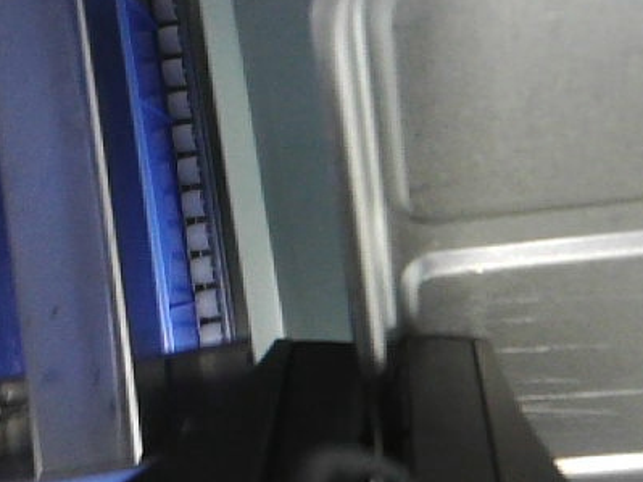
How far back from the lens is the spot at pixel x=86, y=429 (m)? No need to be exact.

0.27

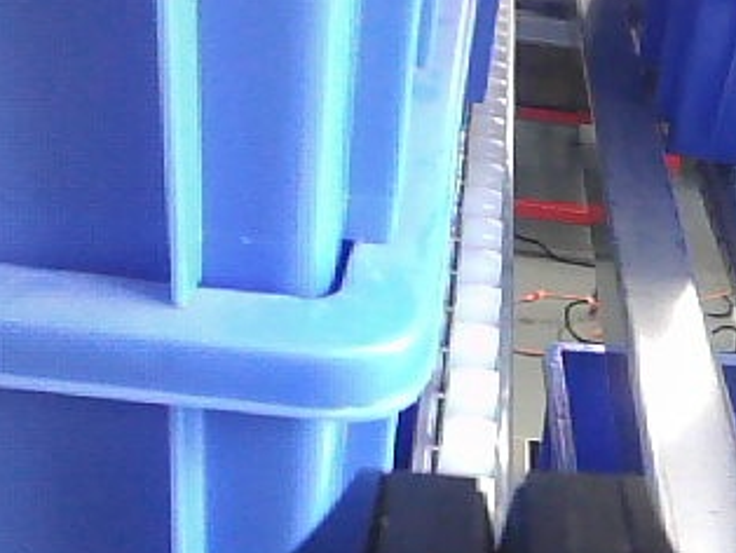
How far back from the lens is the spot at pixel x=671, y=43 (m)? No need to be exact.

0.70

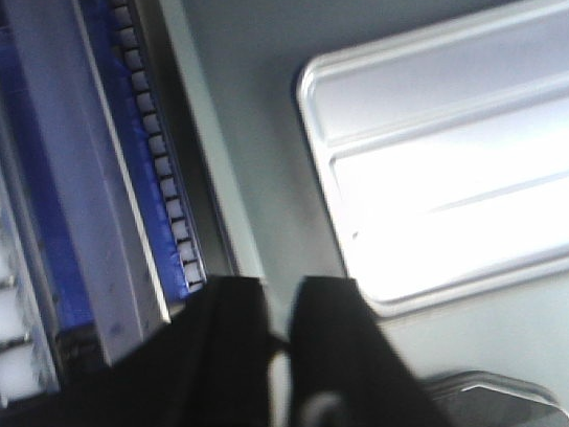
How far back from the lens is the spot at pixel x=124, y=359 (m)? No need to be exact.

0.07

